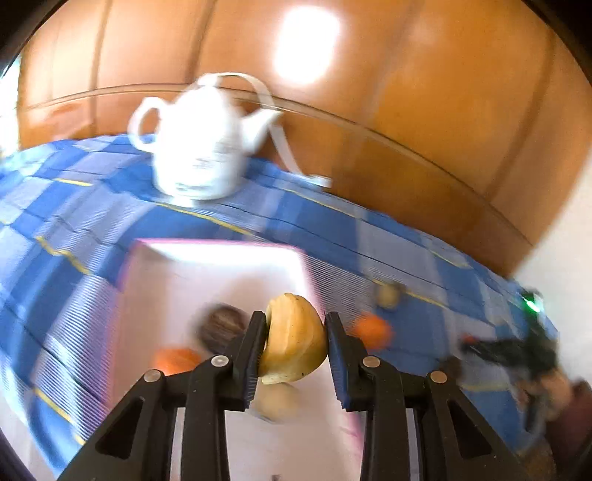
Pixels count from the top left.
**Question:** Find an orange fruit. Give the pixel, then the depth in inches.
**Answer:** (175, 360), 6 inches

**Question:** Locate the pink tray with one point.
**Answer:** (218, 266)

